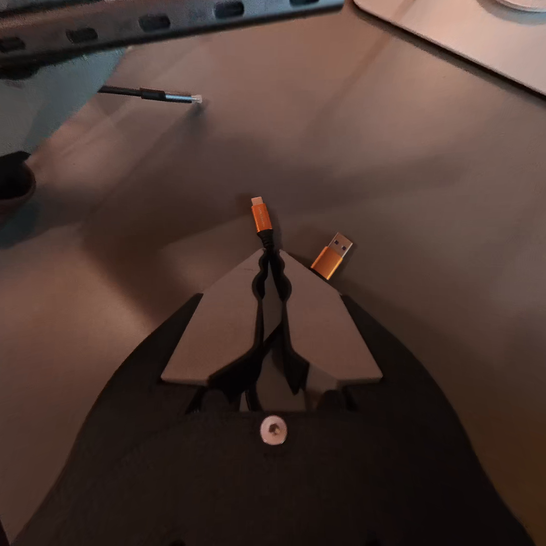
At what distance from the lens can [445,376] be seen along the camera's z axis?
5.13 inches

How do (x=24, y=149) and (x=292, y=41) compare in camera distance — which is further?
(x=292, y=41)

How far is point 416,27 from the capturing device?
0.169 m

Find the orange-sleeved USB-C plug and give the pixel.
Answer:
[260,218]

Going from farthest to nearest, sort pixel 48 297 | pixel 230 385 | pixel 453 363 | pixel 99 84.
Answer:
pixel 48 297 → pixel 453 363 → pixel 99 84 → pixel 230 385

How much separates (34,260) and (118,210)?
86 mm

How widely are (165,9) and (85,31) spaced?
0.97 inches

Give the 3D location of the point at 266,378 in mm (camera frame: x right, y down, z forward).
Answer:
(-4, 67, 147)

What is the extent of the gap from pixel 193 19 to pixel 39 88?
67mm

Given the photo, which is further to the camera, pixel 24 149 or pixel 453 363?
pixel 453 363

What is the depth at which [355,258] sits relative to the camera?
0.151 meters

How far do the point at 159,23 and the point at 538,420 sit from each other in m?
0.232

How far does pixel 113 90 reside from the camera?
0.621 ft

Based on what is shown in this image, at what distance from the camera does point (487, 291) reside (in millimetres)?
134

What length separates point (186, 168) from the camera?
0.187m

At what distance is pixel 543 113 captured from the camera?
0.147 meters

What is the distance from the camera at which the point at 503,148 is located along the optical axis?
14.7cm

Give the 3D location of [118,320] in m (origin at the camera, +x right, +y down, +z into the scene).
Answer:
(-0.116, 0.036, 0.172)
